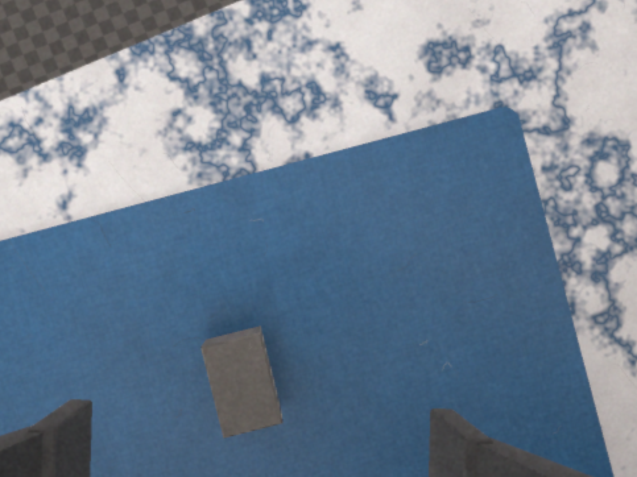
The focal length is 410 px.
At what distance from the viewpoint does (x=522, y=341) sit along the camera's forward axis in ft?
0.78

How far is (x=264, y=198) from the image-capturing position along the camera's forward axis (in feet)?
0.73

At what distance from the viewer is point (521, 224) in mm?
242

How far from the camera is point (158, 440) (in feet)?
0.68

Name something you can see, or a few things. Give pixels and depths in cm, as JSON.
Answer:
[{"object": "block", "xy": [242, 382], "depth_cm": 19.4}]

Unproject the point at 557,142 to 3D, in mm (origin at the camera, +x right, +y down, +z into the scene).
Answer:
(131, -52, 250)

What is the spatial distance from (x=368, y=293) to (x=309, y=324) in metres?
0.04

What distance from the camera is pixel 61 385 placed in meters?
0.20

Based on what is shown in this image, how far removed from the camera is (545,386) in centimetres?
23.9

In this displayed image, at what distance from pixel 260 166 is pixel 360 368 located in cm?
12.4

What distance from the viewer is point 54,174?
208 millimetres

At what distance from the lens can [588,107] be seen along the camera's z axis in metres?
0.25

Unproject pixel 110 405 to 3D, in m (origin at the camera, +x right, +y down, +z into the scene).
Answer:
(-0.113, 0.091, 0.203)
